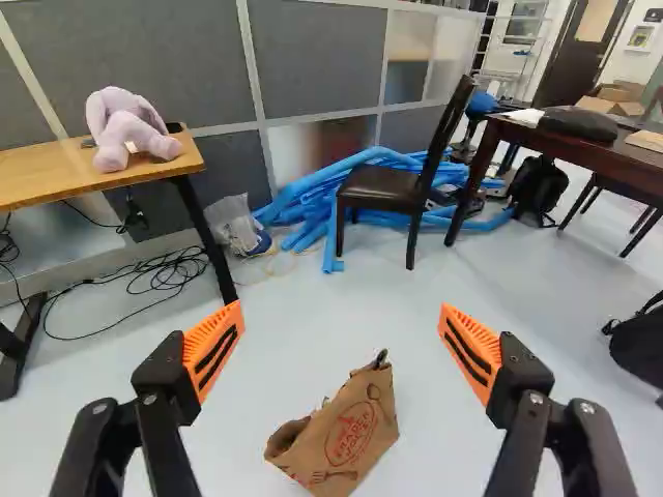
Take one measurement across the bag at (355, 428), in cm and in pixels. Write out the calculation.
Real size ≈ 33.6 cm
Endpoints: (295, 479), (394, 396)
Size in pixels = √((394 − 295)² + (479 − 396)²) = 129 px
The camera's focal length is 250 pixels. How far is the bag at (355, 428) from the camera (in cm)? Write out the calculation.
Depth = focal length × real size ÷ size in pixels = 250 × 33.6 ÷ 129 = 65.1 cm
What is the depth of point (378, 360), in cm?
69.4
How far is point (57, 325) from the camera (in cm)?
113.3
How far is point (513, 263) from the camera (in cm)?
150.8
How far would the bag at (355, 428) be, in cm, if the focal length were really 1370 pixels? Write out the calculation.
Depth = focal length × real size ÷ size in pixels = 1370 × 33.6 ÷ 129 = 356.8 cm
